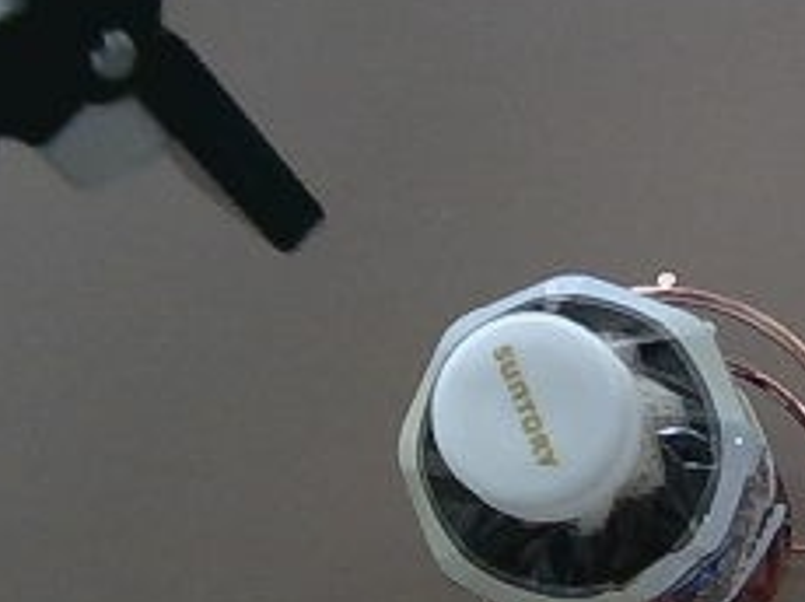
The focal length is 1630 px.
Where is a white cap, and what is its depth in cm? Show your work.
Pixel: (540, 411)
Edge pixels: (432, 416), (638, 416)
Apparent size = 638 − 432 = 206 px
Physical size ≈ 3.4 cm
Depth = focal length × physical size / apparent size = 1630 × 3.4 / 206 = 26.9 cm
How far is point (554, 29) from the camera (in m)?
0.502
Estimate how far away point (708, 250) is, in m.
0.485
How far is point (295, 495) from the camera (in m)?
0.460
